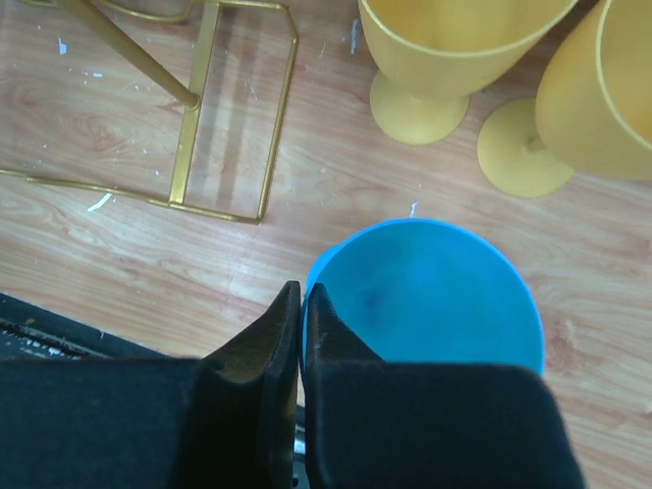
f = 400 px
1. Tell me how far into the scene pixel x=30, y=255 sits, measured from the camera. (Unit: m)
Somewhere near 0.351m.
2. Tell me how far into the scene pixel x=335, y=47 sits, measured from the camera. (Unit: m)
Somewhere near 0.310m.
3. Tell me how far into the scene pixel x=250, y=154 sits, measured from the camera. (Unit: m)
Somewhere near 0.322m.
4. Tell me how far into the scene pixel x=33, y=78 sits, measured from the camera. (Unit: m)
Somewhere near 0.346m.
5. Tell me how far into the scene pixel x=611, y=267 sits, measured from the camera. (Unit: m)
Somewhere near 0.289m.
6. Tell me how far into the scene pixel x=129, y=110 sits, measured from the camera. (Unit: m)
Somewhere near 0.334m.
